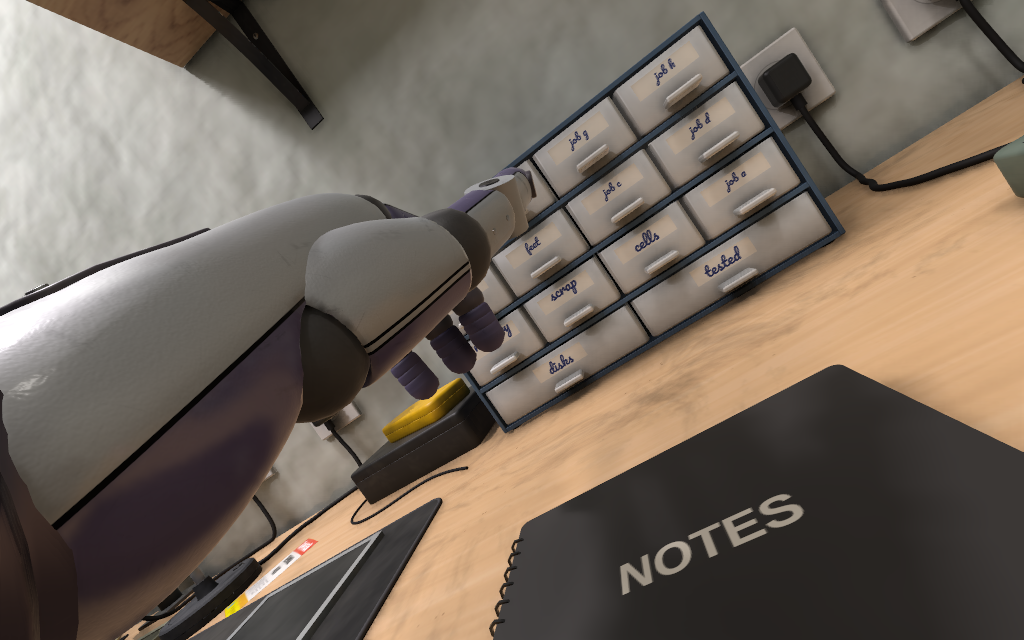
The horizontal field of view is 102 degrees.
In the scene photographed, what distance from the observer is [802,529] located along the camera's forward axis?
0.11 metres

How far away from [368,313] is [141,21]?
703mm

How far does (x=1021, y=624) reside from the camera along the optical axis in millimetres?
68

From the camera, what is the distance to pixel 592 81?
49.9cm

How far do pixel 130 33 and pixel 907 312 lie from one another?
80.2cm

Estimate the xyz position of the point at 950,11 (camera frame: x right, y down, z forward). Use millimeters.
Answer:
(439, -309, 419)

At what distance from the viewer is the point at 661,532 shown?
136 mm

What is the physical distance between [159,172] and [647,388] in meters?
0.77

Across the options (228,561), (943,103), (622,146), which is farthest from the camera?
(228,561)

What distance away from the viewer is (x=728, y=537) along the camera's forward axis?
118 millimetres

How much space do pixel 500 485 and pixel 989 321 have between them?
0.26 metres

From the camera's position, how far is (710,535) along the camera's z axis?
0.12 metres

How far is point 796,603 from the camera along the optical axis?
0.300 feet

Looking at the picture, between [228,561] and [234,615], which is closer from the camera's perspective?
[234,615]

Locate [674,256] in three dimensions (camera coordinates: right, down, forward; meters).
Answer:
(0.125, -0.049, 0.323)

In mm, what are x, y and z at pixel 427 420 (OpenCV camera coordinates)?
(-89, 106, 441)

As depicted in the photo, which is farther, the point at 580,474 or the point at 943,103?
the point at 943,103

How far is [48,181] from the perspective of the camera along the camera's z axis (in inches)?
26.55

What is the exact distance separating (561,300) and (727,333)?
0.13 metres

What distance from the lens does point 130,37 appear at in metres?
0.52

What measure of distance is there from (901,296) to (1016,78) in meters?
0.47

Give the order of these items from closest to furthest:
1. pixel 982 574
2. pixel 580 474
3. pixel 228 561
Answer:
pixel 982 574 < pixel 580 474 < pixel 228 561

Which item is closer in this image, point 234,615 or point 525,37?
point 234,615
